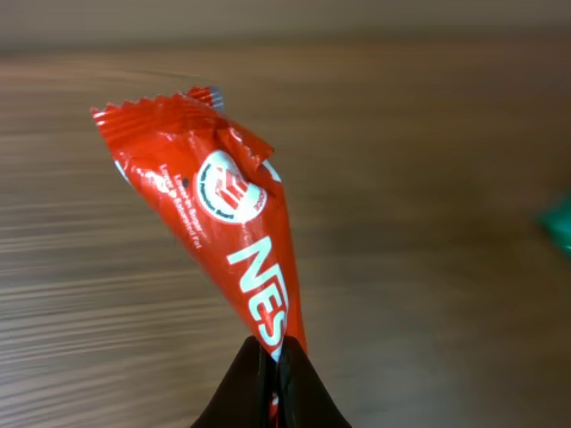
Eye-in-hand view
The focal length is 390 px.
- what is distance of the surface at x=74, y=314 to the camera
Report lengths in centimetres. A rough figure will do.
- approximately 15 centimetres
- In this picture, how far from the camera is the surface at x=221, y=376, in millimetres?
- approximately 157 millimetres
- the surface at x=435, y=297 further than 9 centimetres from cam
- yep
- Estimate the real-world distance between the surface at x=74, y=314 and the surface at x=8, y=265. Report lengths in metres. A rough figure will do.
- approximately 0.03 metres
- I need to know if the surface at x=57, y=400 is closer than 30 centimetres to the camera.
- yep
